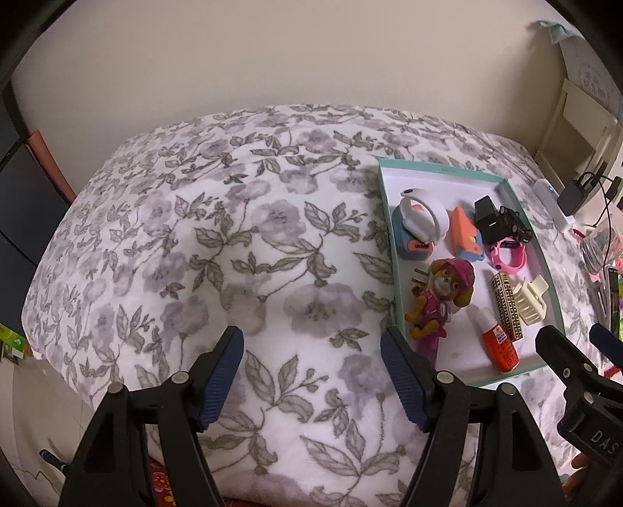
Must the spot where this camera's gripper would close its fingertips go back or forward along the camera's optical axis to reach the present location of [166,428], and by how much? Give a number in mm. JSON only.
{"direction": "back", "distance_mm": 81}

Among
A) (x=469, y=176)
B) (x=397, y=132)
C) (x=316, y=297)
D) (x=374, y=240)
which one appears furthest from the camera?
(x=397, y=132)

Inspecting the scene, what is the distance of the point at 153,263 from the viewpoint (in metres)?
0.279

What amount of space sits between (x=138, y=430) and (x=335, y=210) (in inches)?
11.54

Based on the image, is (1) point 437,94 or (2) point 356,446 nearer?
(2) point 356,446

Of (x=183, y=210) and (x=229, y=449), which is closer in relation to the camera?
(x=229, y=449)

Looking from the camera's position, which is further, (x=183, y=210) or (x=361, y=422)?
(x=183, y=210)

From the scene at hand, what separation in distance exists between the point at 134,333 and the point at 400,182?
413 millimetres

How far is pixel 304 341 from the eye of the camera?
0.219 metres

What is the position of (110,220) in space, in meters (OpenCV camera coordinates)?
(-0.396, -0.094, 0.344)

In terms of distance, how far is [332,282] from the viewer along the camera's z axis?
0.248 metres

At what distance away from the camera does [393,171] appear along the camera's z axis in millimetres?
314

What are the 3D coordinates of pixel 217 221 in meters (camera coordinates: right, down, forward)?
(-0.127, -0.064, 0.305)

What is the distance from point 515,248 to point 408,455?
11.38 inches

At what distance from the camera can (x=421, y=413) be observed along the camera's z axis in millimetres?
65

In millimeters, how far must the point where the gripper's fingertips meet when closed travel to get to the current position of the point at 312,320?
100

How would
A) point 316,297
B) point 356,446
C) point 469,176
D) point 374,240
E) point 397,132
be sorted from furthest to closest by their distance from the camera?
point 397,132 → point 469,176 → point 374,240 → point 316,297 → point 356,446

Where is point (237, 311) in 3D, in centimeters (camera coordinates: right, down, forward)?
(-7.6, 4.5, 23.9)

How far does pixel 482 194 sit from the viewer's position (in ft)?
0.978

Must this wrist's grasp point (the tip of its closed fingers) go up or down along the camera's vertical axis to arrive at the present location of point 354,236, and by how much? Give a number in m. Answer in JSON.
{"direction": "up", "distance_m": 0.072}

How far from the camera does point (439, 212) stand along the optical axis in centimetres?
20.2

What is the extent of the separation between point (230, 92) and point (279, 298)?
0.563 metres

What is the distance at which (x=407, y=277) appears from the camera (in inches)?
9.50

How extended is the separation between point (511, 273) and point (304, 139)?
0.392 metres

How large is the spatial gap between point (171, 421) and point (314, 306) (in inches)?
7.48

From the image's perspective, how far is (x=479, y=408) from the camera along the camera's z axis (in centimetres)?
5.8

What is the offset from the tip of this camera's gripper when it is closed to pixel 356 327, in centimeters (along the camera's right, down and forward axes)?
(4.4, 2.3, 9.2)
